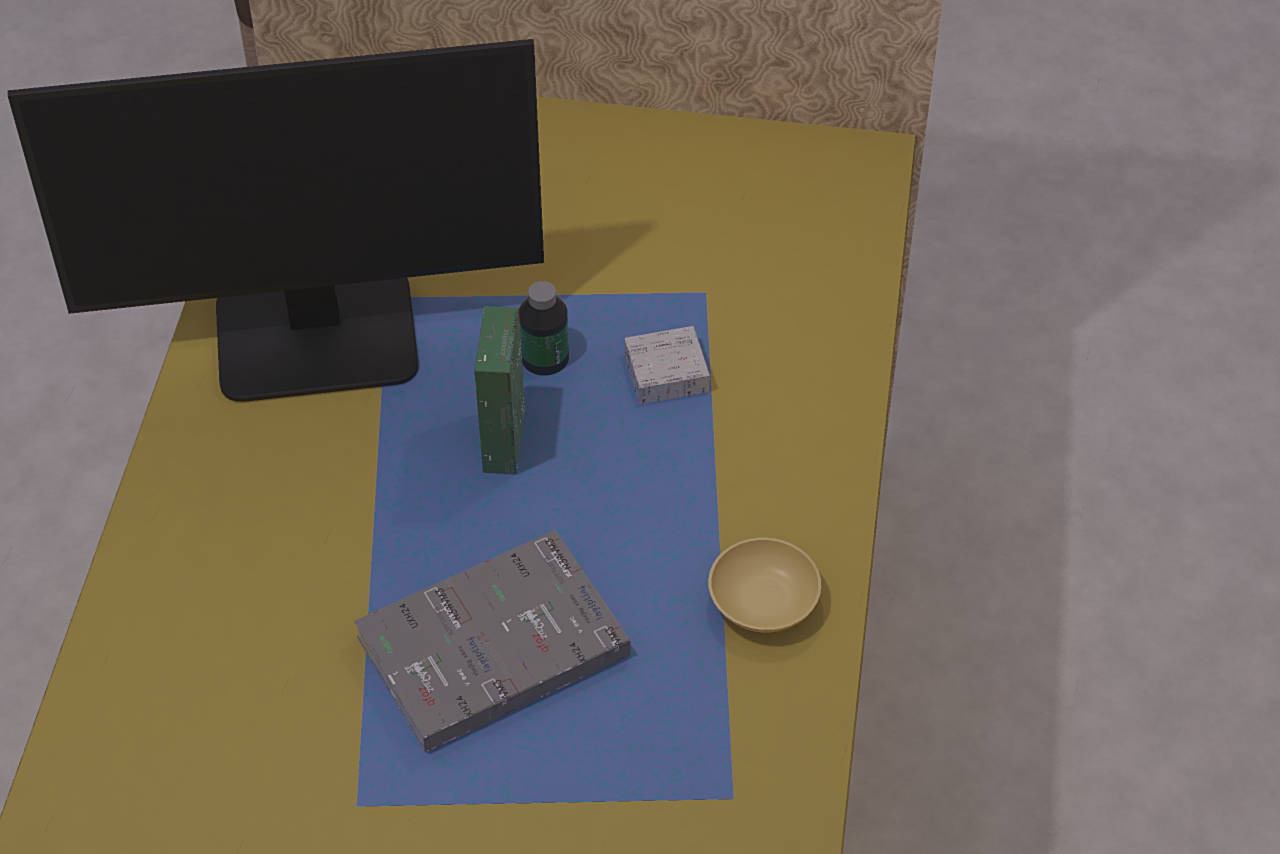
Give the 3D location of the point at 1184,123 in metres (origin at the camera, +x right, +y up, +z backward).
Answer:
(0.879, 0.490, -3.821)

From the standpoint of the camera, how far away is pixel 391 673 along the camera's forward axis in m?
2.349

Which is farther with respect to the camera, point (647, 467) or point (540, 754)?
point (647, 467)

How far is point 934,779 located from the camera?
120.26 inches

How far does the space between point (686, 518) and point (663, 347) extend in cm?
21.7

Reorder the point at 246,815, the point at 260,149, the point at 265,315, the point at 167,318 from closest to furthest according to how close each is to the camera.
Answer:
1. the point at 246,815
2. the point at 260,149
3. the point at 265,315
4. the point at 167,318

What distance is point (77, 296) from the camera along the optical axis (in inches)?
100.50

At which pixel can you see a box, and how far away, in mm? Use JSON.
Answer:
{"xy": [500, 389], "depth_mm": 2431}

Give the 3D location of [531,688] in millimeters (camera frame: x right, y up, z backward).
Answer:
(-107, -259, -2342)

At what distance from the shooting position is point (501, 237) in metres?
2.578

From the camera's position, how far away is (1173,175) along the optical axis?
3.747 m

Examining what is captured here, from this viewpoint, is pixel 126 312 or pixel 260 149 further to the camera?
pixel 126 312

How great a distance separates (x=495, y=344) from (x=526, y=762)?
1.414 ft

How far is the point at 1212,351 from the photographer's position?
3.515 m

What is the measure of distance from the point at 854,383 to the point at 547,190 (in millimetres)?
459

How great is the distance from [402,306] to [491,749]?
0.589m

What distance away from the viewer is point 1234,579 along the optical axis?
10.675 feet

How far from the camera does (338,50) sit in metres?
2.902
